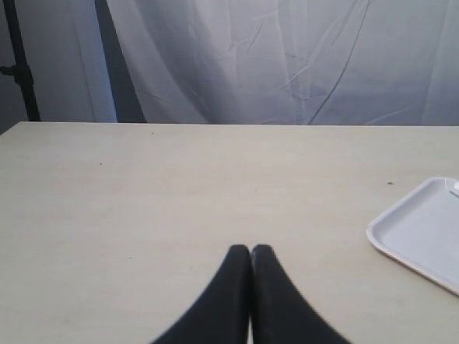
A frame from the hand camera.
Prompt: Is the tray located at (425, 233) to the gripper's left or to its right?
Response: Right

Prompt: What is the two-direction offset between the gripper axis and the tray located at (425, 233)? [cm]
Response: Right 19.2 cm and down 14.1 cm

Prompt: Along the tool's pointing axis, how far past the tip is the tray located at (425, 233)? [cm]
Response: 26.8 cm

